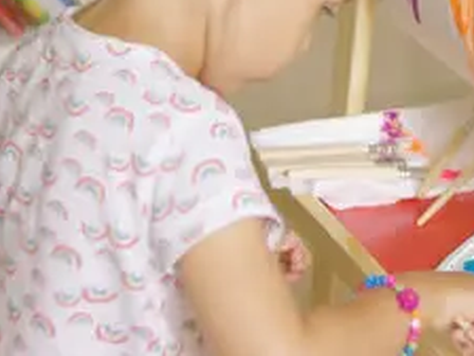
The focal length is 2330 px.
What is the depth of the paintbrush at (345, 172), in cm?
162.2
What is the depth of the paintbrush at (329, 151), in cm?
165.6
